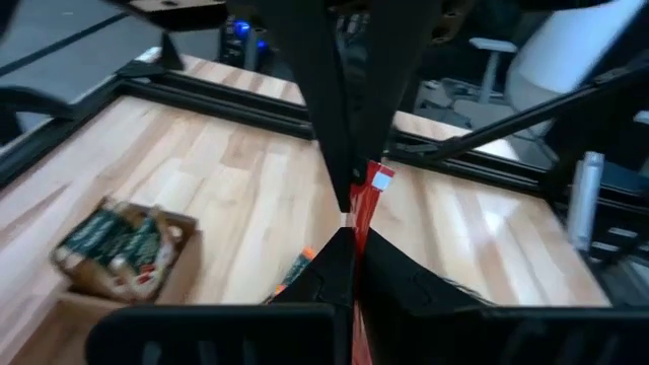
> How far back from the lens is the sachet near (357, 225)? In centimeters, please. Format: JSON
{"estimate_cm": 10.1}
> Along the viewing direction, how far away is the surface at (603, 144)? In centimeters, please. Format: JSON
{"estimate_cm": 50.9}
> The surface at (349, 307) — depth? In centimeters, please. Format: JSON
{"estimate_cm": 6.1}
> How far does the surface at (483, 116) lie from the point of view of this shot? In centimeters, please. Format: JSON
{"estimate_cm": 213.0}
